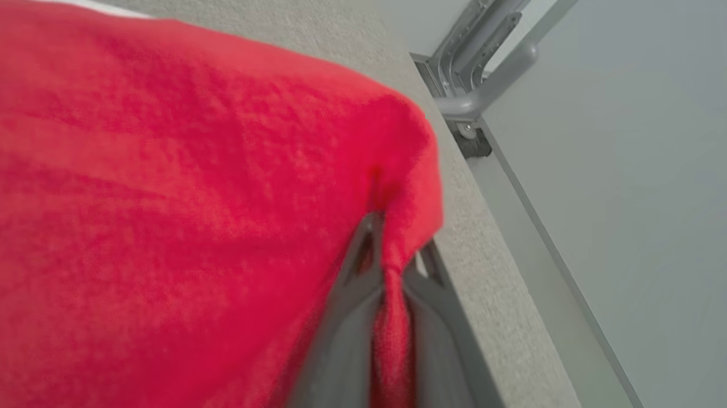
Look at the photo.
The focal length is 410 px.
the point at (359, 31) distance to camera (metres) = 0.251
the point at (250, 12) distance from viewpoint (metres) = 0.210
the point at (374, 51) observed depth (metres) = 0.248
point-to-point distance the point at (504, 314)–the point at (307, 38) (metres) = 0.178
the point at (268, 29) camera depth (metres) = 0.209
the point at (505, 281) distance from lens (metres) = 0.211
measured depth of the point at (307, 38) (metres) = 0.220
